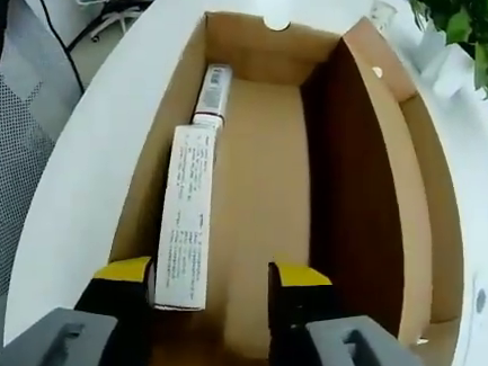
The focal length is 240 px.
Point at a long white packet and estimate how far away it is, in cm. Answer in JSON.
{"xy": [186, 216], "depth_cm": 13.1}
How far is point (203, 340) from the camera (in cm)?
13.7
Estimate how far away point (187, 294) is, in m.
0.107
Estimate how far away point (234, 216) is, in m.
0.193
